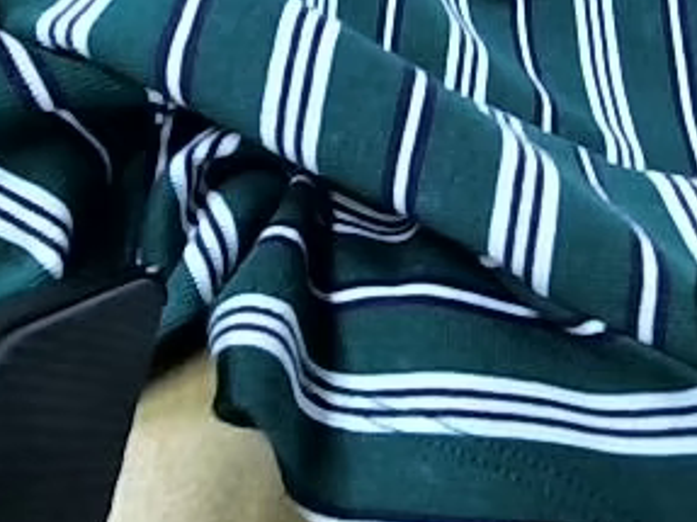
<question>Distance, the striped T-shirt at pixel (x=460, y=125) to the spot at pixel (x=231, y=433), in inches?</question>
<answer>~2.4 in</answer>
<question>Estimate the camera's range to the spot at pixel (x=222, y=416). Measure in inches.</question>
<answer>~4.7 in</answer>
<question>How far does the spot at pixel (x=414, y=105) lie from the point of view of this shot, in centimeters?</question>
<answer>~11.3 cm</answer>
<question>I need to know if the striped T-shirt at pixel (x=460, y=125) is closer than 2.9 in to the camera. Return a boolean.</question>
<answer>false</answer>
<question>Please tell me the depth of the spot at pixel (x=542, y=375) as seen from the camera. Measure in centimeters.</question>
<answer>~11.2 cm</answer>
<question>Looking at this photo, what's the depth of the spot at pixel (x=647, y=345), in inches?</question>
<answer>~4.3 in</answer>
